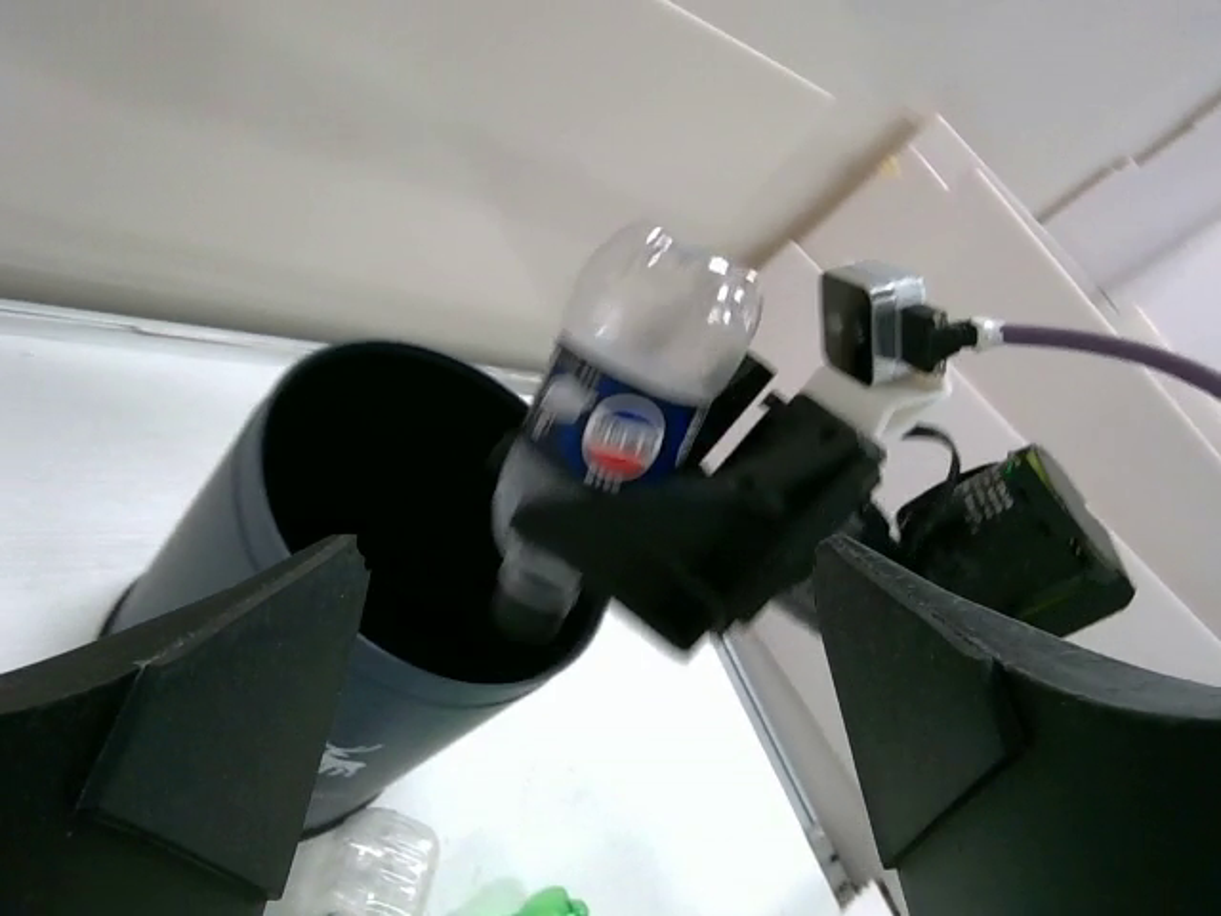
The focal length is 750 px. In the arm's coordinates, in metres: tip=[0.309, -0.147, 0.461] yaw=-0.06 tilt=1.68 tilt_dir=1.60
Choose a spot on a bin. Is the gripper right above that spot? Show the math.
Bin: pixel (229, 535)
Where the gripper would land: below the picture
Offset right in the picture ≈ -0.042 m
Offset up in the picture ≈ 0.134 m
Picture right, in the arm's axes = (cos(yaw), sin(yaw)) = (cos(-0.06), sin(-0.06)) = (0.998, -0.060)
Picture up, in the arm's axes = (-sin(yaw), cos(yaw)) = (0.060, 0.998)
Move = offset right · picture right + offset up · picture up = -0.042 · (0.998, -0.060) + 0.134 · (0.060, 0.998) = (-0.034, 0.136) m
Goal = tip + move = (0.309, -0.147) + (-0.034, 0.136) = (0.275, -0.011) m
Distance to move = √((-0.034)² + 0.136²) = 0.140 m
Lined up (within 0.02 m)? 0.140 ≥ 0.02, so no
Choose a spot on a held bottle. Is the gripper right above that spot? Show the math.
Held bottle: pixel (640, 382)
Where the gripper would land: below the picture
Offset right in the picture ≈ 0.028 m
Offset up in the picture ≈ 0.095 m
Picture right, in the arm's axes = (cos(yaw), sin(yaw)) = (cos(-0.06), sin(-0.06)) = (0.998, -0.060)
Picture up, in the arm's axes = (-sin(yaw), cos(yaw)) = (0.060, 0.998)
Move = offset right · picture right + offset up · picture up = 0.028 · (0.998, -0.060) + 0.095 · (0.060, 0.998) = (0.034, 0.093) m
Goal = tip + move = (0.309, -0.147) + (0.034, 0.093) = (0.343, -0.054) m
Distance to move = √(0.034² + 0.093²) = 0.099 m
Lined up (within 0.02 m)? 0.099 ≥ 0.02, so no
